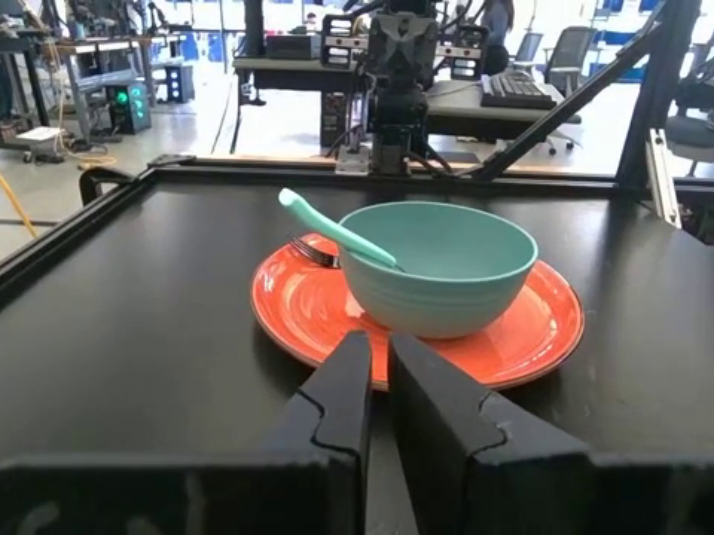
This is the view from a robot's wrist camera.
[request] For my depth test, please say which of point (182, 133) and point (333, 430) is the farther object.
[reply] Point (182, 133)
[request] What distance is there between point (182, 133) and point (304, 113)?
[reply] About 107.1 cm
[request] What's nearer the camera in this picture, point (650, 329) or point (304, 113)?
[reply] Point (650, 329)
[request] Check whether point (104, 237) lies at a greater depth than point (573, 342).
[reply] Yep
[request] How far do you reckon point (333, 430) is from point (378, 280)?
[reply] About 26.4 cm
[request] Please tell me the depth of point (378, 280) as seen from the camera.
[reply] About 32.6 cm
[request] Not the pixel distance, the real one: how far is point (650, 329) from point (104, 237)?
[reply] About 55.0 cm
